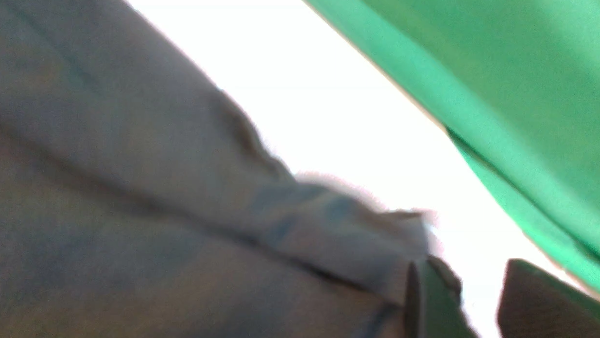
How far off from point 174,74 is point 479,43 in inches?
5.71

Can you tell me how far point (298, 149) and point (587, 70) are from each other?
0.130m

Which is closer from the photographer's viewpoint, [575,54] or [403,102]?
[575,54]

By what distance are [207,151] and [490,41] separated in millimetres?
142

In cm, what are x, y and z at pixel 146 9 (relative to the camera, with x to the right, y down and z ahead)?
(-6.9, -7.2, 20.2)

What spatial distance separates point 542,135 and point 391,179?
0.278 ft

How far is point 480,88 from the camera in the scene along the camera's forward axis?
227 millimetres

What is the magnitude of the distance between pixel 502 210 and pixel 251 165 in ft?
0.448

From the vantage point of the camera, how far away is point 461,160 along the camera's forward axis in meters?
0.235

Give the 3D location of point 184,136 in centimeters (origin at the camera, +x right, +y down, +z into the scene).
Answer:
(-4.8, -1.4, 18.7)

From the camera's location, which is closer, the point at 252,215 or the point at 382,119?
the point at 252,215

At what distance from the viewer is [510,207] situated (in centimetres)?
23.3

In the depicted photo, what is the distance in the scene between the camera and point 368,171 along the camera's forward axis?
0.696 feet

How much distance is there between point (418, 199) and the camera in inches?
8.54

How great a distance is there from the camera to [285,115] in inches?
8.15

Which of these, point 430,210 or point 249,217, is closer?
point 249,217

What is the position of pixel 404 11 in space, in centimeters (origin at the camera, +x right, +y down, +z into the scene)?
(5.3, -8.0, 22.5)

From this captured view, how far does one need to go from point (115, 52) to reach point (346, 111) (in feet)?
0.353

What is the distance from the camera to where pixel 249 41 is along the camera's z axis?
0.214m

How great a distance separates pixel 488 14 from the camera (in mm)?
197

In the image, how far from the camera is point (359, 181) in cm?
20.9
